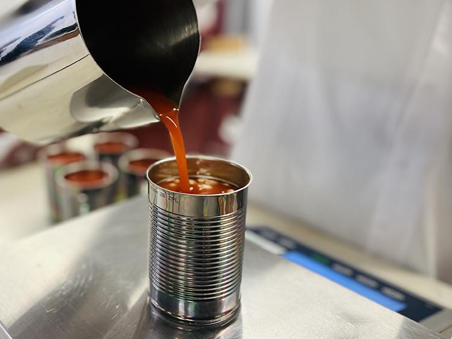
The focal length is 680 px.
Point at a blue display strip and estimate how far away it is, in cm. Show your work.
Location: (344, 280)
Edge pixels: (284, 253), (403, 309)
Span in pixels = √((403 − 284)² + (309 − 253)²) = 132 px
Real span ≈ 9.2 cm
Distance = focal length × real span ÷ span in pixels = 680 × 9.2 ÷ 132 = 47.4 cm
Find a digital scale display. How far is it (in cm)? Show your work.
Location: (349, 275)
Edge pixels: (247, 229), (436, 312)
Span in pixels = √((436 − 247)² + (312 − 229)²) = 206 px
Real span ≈ 14.6 cm
Distance = focal length × real span ÷ span in pixels = 680 × 14.6 ÷ 206 = 48.2 cm
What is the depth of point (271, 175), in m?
0.60
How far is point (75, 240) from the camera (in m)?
0.48
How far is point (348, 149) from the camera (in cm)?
54.7
